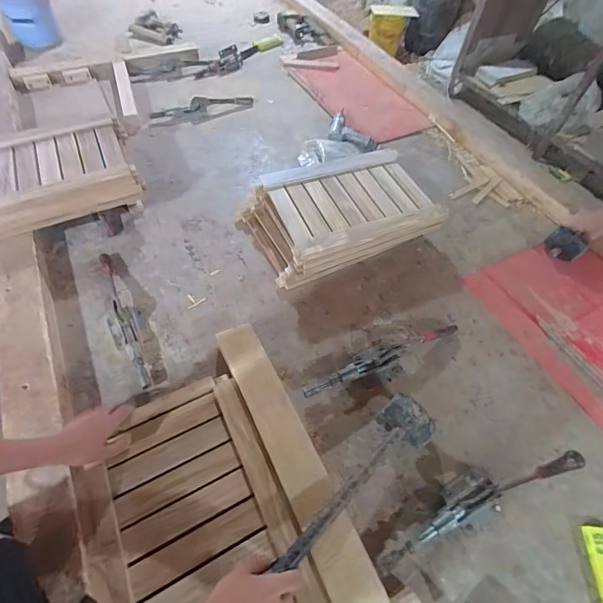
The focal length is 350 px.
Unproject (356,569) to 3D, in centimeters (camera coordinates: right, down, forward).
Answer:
(8.5, 41.4, 54.0)

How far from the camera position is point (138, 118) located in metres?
1.244

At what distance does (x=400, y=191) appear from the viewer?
100.1 cm

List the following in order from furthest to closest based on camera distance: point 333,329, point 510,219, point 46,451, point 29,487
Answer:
point 510,219
point 333,329
point 29,487
point 46,451

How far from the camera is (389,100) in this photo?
4.592 feet

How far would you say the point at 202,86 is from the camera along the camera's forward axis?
1478mm

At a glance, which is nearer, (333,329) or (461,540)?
(461,540)

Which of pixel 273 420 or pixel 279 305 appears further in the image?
pixel 279 305

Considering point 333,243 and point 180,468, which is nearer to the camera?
point 180,468

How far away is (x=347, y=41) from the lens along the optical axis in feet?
5.359

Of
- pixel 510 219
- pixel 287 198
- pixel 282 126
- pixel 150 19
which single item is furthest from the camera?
pixel 150 19

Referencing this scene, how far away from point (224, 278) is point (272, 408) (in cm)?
38.2

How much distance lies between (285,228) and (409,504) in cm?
66.4

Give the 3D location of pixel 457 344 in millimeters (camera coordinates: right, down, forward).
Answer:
(366, 102, 820)

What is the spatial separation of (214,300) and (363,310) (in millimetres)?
367

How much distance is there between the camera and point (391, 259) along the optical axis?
3.074 feet

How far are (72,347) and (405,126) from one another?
1.299 meters

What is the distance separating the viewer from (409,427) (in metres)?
0.646

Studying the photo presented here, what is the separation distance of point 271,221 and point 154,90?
3.216 ft

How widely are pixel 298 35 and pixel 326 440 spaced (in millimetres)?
1882

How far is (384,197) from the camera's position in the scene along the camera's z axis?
0.988 metres

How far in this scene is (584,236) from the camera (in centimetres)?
93.7

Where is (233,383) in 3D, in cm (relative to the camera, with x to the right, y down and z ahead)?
(-13.6, 16.4, 69.8)
